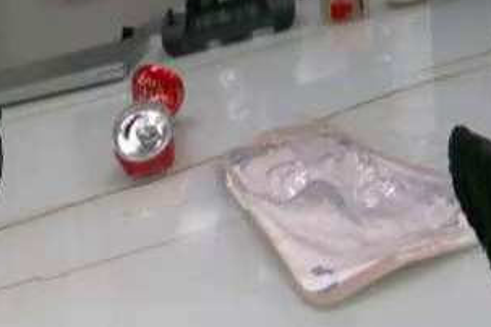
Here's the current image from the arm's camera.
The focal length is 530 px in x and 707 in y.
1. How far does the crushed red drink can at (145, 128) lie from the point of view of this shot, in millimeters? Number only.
458
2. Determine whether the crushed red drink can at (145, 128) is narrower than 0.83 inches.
No.
